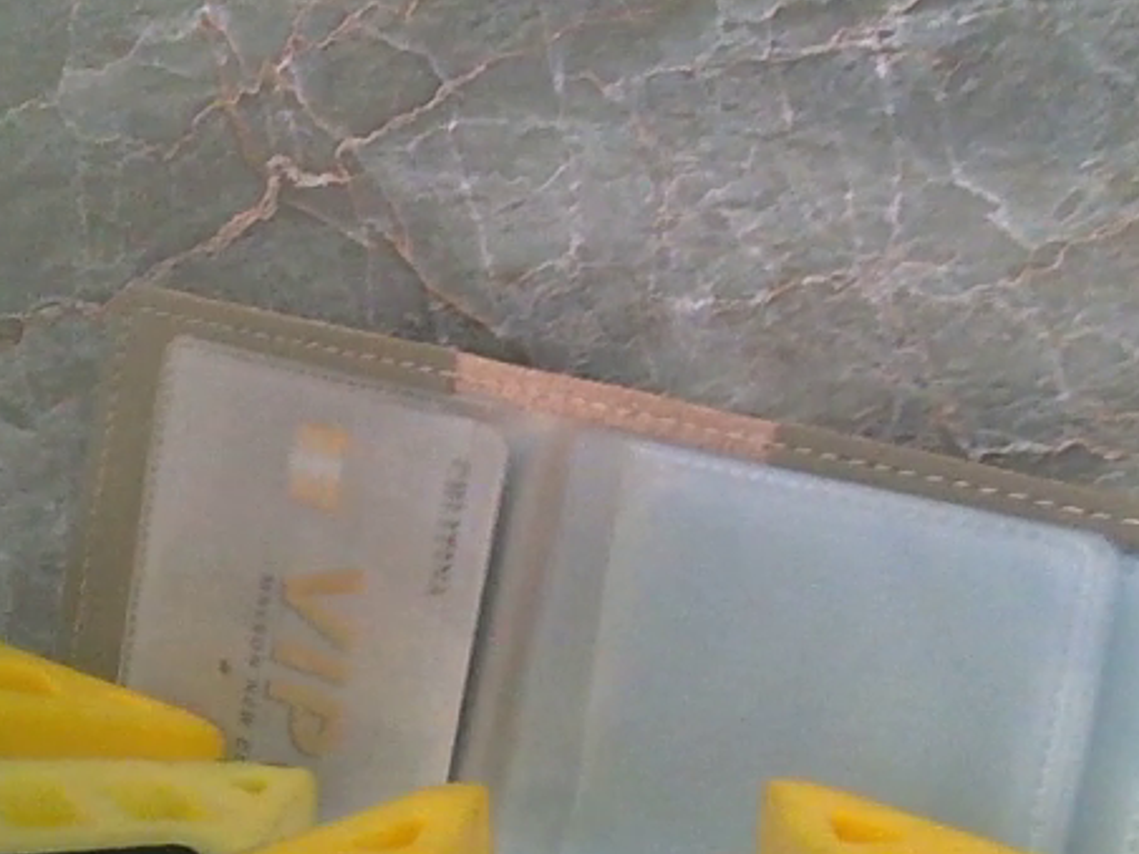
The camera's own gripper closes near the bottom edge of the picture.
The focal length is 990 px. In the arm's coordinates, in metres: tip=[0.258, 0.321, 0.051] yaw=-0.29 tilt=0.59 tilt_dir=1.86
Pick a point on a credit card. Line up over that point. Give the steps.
Credit card: pixel (321, 507)
Spot straight below the gripper: (695, 757)
Offset right in the picture ≈ -0.056 m
Offset up in the picture ≈ 0.029 m
Picture right, in the arm's axes = (cos(yaw), sin(yaw)) = (cos(-0.29), sin(-0.29)) = (0.958, -0.286)
Picture up, in the arm's axes = (-sin(yaw), cos(yaw)) = (0.286, 0.958)
Move = offset right × picture right + offset up × picture up = -0.056 × (0.958, -0.286) + 0.029 × (0.286, 0.958) = (-0.045, 0.044) m
Target = tip + move = (0.258, 0.321) + (-0.045, 0.044) = (0.213, 0.365) m
Length of the move = √((-0.045)² + 0.044²) = 0.063 m
Lined up before the move (within 0.02 m)? 0.063 ≥ 0.02, so no
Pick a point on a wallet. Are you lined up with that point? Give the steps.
Wallet: pixel (417, 565)
Spot straight below the gripper: (695, 757)
Offset right in the picture ≈ -0.040 m
Offset up in the picture ≈ 0.022 m
Picture right, in the arm's axes = (cos(yaw), sin(yaw)) = (cos(-0.29), sin(-0.29)) = (0.958, -0.286)
Picture up, in the arm's axes = (-sin(yaw), cos(yaw)) = (0.286, 0.958)
Move = offset right × picture right + offset up × picture up = -0.040 × (0.958, -0.286) + 0.022 × (0.286, 0.958) = (-0.032, 0.033) m
Target = tip + move = (0.258, 0.321) + (-0.032, 0.033) = (0.226, 0.354) m
Length of the move = √((-0.032)² + 0.033²) = 0.046 m
Lined up (within 0.02 m)? 0.046 ≥ 0.02, so no
